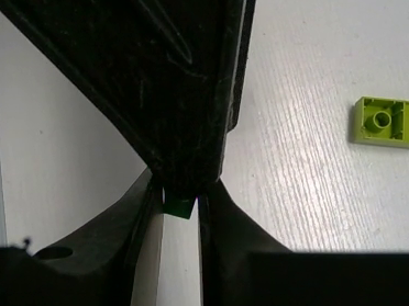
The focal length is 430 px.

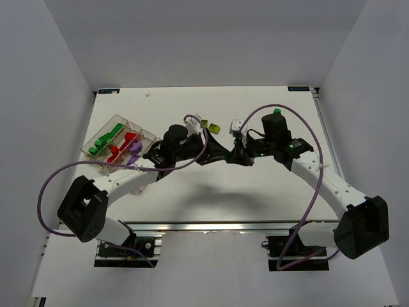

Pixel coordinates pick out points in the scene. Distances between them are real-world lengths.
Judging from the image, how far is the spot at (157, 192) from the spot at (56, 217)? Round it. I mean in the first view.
About 24 cm.
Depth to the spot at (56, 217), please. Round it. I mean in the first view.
About 34 cm.
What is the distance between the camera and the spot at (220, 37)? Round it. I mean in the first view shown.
About 10 cm.
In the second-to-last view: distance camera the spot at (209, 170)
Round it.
About 11 cm.
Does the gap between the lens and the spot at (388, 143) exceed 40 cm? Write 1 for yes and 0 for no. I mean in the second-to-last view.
0
